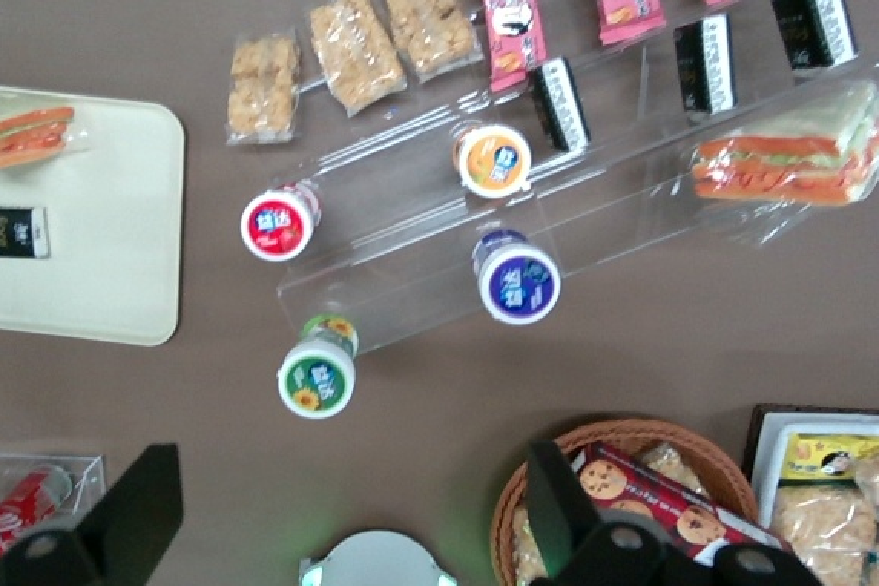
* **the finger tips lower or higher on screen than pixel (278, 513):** higher
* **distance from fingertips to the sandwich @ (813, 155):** 37.4 cm
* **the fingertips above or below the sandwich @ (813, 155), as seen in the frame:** below
